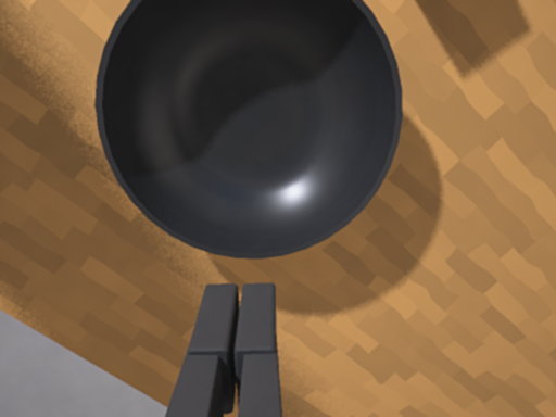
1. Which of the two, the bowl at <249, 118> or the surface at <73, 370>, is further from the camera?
surface at <73, 370>
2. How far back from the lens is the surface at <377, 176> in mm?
192
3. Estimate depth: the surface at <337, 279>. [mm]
257
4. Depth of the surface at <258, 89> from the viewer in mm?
208
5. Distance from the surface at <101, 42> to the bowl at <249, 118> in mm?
83
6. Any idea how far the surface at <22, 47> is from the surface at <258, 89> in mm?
120
